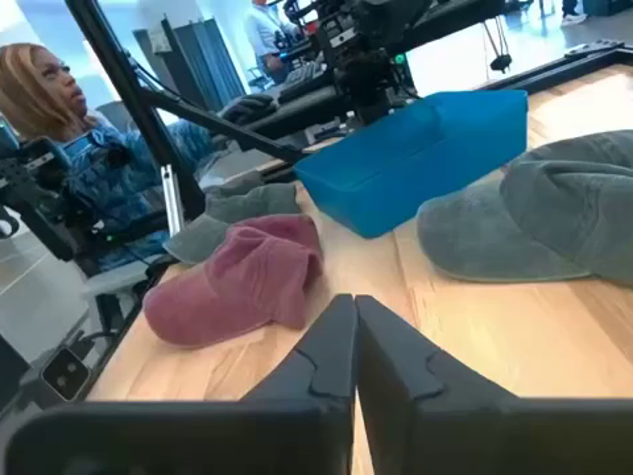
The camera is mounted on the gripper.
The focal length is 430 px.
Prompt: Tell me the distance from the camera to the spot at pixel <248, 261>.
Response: The spot at pixel <248, 261> sits about 41.8 cm away.

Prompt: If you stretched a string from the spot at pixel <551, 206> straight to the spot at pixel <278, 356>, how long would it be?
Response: ~25.2 cm

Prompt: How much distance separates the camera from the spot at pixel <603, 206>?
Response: The depth is 30.0 cm.

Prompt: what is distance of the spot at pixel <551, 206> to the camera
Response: Close to 33.1 cm.

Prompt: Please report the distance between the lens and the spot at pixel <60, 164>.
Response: Maybe 81.6 cm.

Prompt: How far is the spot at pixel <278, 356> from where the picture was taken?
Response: 36.6 cm or so.

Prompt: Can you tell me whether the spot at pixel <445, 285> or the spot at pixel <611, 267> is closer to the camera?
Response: Should be the spot at pixel <611, 267>.

